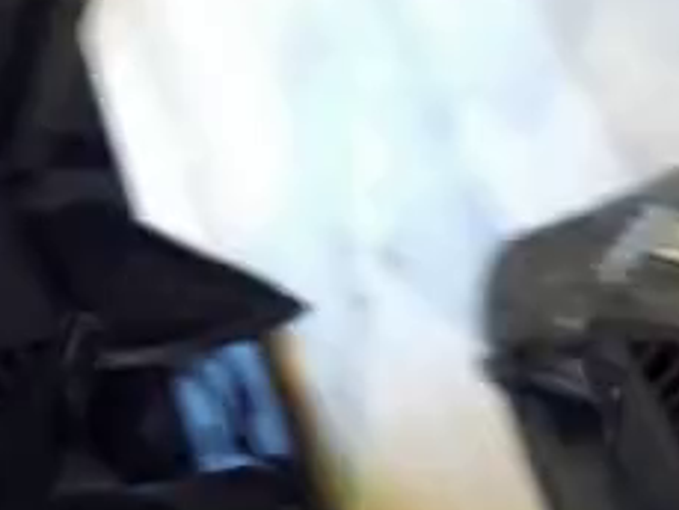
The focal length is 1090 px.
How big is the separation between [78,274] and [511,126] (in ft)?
0.532

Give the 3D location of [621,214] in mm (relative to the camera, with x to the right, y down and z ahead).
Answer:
(75, -11, 292)

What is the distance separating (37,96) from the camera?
302 millimetres

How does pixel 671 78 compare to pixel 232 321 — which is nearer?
pixel 232 321

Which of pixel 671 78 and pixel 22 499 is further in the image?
pixel 671 78

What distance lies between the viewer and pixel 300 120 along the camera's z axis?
47.3cm

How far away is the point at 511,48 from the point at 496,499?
159mm

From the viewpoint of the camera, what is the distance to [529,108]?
1.213 ft

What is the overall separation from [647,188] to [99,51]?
0.397 meters

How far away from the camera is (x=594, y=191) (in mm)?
349

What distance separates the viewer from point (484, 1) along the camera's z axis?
1.262ft

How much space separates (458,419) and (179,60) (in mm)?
253

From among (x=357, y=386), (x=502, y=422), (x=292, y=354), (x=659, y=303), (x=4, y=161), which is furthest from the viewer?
(x=292, y=354)

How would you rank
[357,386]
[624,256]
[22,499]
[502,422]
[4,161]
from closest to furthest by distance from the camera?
[22,499], [624,256], [4,161], [502,422], [357,386]

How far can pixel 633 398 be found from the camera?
15.8cm

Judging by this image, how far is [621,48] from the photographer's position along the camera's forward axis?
339 mm

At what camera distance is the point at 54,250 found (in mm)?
294

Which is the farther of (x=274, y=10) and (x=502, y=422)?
(x=274, y=10)

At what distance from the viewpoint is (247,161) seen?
19.91 inches

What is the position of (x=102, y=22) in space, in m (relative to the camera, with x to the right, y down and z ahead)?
(-0.135, -0.133, 0.617)

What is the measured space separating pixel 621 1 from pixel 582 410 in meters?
0.155

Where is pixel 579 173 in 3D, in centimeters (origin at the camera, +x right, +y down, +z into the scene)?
(7.8, -2.7, 35.4)

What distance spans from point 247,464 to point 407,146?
16.2 cm
